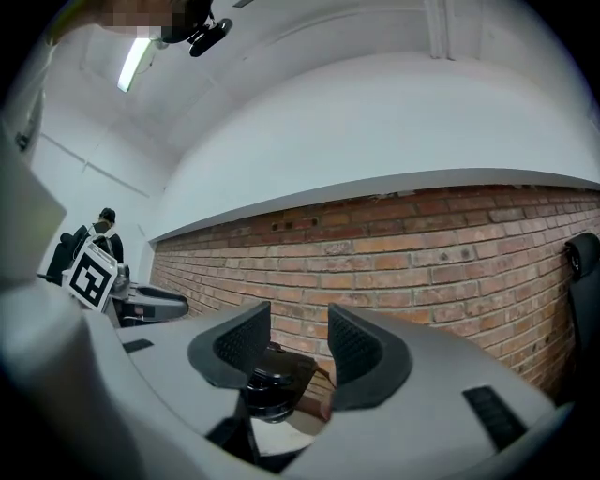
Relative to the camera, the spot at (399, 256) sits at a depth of 394 millimeters.
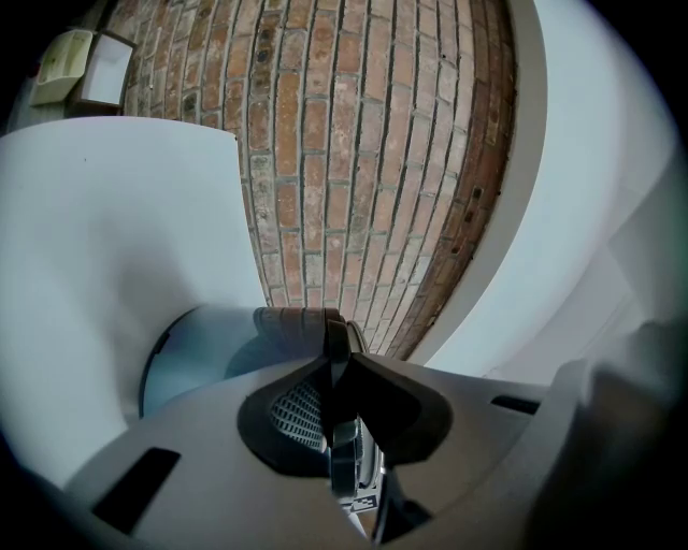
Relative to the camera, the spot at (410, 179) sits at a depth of 347 millimeters.
